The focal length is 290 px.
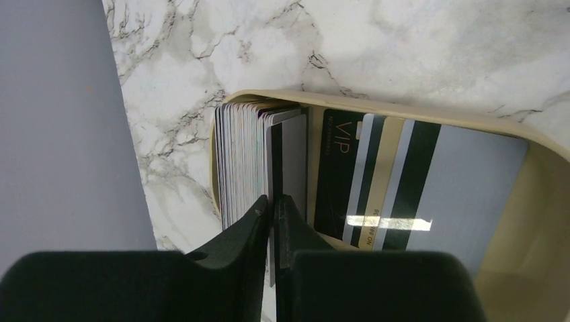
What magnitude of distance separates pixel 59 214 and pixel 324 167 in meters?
0.31

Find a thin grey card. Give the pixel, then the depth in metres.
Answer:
(290, 154), 0.160 metres

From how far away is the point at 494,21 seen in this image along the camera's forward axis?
12.9cm

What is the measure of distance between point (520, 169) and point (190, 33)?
9.67 inches

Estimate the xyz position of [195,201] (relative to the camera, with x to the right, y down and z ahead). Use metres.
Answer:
(-0.092, 0.037, 0.291)

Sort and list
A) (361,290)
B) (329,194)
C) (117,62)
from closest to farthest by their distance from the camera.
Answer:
1. (361,290)
2. (329,194)
3. (117,62)

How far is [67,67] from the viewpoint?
1.043ft

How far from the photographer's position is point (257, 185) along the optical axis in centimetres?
14.9

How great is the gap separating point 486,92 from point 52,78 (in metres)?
0.39

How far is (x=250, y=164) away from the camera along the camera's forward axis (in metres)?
0.15

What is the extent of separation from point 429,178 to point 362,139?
41 mm

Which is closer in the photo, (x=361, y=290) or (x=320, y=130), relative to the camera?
(x=361, y=290)

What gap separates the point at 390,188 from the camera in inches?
6.54

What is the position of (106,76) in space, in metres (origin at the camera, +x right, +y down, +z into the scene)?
(-0.219, -0.107, 0.348)

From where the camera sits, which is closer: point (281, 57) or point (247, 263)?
point (247, 263)

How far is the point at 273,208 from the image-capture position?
0.13 metres

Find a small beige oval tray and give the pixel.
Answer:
(376,107)

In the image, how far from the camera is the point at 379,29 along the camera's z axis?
0.517 ft

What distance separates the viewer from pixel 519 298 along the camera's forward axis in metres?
0.15
